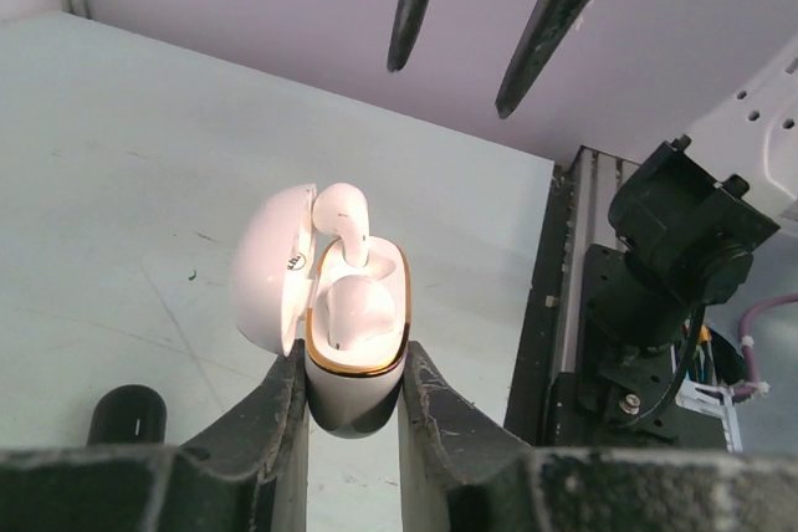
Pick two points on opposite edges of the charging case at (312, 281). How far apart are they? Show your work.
Physical size ≈ 4.7 cm
Endpoints: (256, 214), (397, 382)
Size in the image = √((397 - 256)² + (382 - 214)²) = 219 px
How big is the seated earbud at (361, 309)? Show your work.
Physical size ≈ 1.5 cm
Endpoints: (360, 274), (362, 343)
Size in the image = √((362 - 360)² + (343 - 274)²) = 69 px
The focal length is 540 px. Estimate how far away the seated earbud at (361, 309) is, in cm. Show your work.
Distance = focal length × physical size / size in the image = 540 × 1.5 / 69 = 11.7 cm
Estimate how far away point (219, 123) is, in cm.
57.6
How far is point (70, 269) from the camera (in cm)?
39.6
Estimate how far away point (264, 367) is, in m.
0.360
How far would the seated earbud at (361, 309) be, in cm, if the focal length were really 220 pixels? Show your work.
Distance = focal length × physical size / size in the image = 220 × 1.5 / 69 = 4.8 cm
